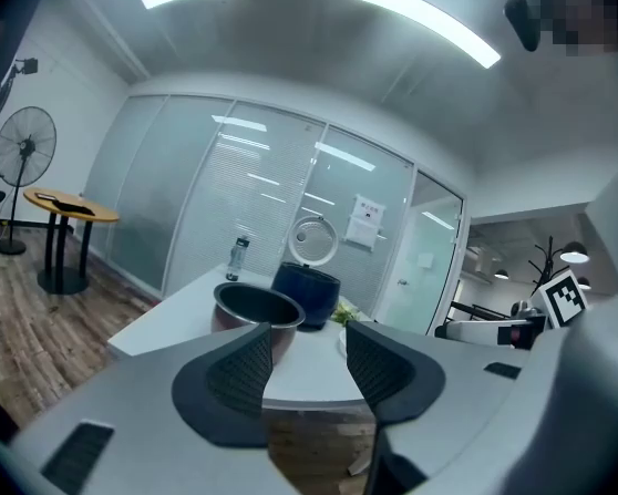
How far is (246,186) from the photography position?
1474 mm

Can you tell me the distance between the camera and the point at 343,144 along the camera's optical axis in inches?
61.06

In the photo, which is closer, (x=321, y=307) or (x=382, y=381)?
(x=382, y=381)

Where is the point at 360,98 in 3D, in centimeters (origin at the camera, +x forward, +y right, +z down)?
(152.5, 61.6, -177.4)

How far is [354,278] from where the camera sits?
161.4 centimetres

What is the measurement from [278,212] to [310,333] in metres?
1.161

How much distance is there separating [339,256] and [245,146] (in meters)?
1.442

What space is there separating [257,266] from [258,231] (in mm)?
318

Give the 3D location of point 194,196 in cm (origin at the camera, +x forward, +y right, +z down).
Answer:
(142.4, -113.4, -49.5)

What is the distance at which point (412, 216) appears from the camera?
5.667 feet

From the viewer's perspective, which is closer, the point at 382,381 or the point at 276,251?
the point at 382,381

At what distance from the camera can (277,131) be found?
4.866 feet

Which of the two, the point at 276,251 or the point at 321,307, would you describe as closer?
the point at 321,307

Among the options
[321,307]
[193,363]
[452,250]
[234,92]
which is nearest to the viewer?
[193,363]

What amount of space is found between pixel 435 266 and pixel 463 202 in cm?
96.9

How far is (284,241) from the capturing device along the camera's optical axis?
60.13 inches

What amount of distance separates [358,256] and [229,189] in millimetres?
1402

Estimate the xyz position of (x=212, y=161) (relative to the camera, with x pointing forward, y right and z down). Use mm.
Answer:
(1427, -978, -863)

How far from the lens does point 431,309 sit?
1.801 meters

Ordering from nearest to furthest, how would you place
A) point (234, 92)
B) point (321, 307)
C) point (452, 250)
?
point (321, 307)
point (234, 92)
point (452, 250)

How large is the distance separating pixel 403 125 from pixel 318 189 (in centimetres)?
140.5

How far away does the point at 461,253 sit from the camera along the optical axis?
1689 mm

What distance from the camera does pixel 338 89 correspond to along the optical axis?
1500 millimetres
